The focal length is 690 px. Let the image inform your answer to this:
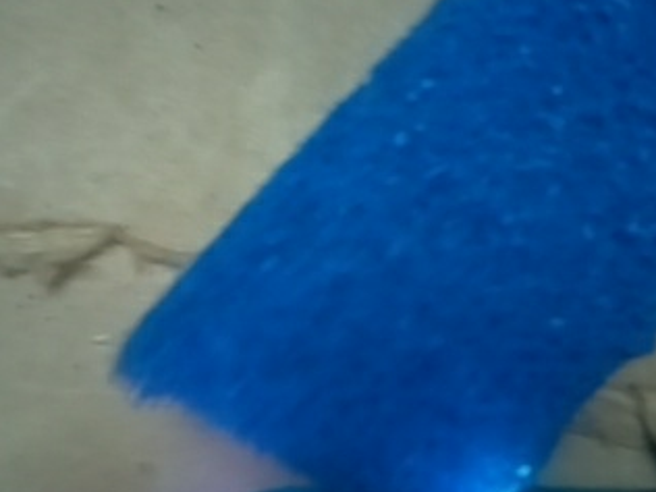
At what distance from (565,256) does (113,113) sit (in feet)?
0.15

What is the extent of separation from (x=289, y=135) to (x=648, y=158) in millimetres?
33

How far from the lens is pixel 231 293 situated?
1.93 inches

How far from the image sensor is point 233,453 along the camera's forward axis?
0.06 m

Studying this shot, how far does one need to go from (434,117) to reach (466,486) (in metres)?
0.03

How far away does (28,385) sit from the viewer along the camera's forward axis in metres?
0.06

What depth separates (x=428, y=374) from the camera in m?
0.05

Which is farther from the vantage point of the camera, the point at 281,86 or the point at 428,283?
the point at 281,86

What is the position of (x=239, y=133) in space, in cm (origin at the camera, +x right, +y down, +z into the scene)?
(-0.9, -1.1, 6.8)

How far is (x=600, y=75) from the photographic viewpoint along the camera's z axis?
0.05m

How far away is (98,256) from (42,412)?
0.02m

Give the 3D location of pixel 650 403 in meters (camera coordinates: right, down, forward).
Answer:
(0.030, 0.014, 0.063)

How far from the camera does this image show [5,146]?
0.07 metres

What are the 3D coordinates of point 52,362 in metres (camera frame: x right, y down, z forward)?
(-0.027, 0.011, 0.064)

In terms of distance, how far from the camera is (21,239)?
0.216 feet

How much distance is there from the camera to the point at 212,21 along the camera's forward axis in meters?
0.07

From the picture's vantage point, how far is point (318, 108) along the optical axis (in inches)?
2.68

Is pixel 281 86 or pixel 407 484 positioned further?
pixel 281 86

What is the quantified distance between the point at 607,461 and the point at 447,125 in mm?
37

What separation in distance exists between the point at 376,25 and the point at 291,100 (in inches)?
0.44
